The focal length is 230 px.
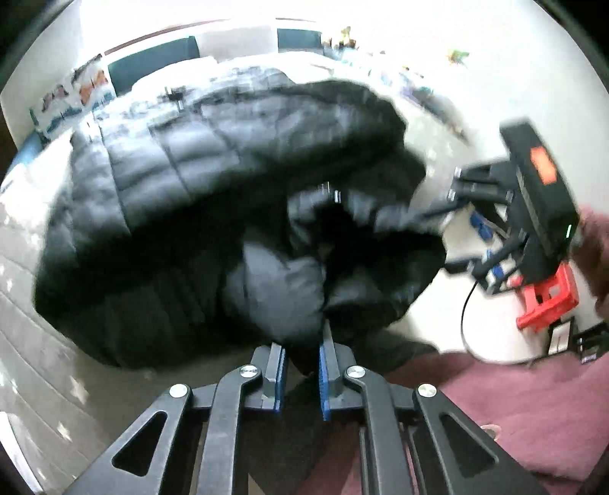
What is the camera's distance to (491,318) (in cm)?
114.8

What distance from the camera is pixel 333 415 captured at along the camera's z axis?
70 millimetres

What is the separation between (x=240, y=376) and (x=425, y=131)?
0.648 m

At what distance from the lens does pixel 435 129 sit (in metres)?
0.516

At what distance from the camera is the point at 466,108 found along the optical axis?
3.721ft

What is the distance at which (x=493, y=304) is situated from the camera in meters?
1.195

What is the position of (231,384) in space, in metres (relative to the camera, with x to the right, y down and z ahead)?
(-0.026, 0.042, 0.071)

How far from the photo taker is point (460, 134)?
1291 mm

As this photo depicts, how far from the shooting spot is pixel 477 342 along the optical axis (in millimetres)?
1060

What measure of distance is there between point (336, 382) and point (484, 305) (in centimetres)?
159.0

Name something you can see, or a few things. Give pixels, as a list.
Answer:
- black quilted puffer jacket (183,198)

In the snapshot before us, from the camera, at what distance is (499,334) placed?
1.107 metres

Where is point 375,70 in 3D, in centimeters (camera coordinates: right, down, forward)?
(46.5, -127.4, 114.3)
